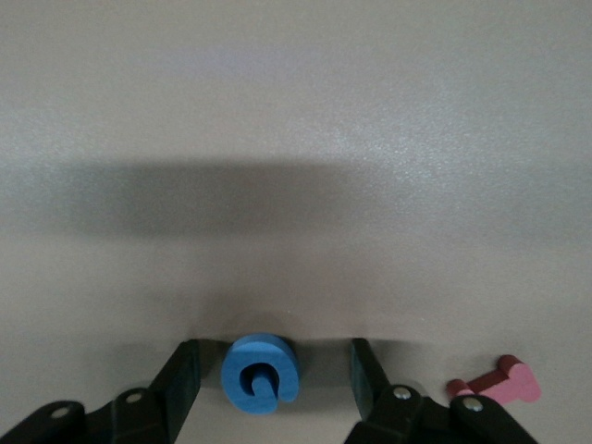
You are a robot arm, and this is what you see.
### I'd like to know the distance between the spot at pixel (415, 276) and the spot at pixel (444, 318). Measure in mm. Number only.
21

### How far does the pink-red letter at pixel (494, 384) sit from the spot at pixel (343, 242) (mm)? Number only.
83

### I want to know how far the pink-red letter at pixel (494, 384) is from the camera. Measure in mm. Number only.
141

